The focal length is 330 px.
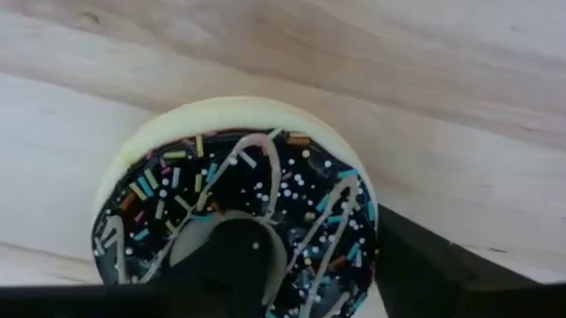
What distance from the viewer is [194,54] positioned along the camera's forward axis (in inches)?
3.88

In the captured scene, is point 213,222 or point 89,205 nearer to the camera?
point 213,222

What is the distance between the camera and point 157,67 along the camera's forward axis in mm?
100

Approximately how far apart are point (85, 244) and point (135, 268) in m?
0.05

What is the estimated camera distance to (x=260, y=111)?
8.3 centimetres

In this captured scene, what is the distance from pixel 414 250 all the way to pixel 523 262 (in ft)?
0.25

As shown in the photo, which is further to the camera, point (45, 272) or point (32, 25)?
point (45, 272)

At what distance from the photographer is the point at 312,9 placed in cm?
9.5

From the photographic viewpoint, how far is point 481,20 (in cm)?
9.5

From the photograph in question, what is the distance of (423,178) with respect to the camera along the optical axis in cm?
10.8

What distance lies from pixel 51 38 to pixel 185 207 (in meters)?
0.07

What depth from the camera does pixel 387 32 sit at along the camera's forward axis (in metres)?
0.10

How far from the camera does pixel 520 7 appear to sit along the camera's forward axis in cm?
9.3

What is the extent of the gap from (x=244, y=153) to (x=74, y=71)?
0.06m

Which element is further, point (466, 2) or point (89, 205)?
point (89, 205)

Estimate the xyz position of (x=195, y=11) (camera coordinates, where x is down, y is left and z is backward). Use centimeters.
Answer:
(-4.3, 2.5, -9.5)

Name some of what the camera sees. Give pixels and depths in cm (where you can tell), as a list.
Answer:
- brown-iced donut (234,212): 8.2 cm
- ring wall (329,228)

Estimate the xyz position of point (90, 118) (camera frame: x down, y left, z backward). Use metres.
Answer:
(-0.013, 0.062, -0.105)
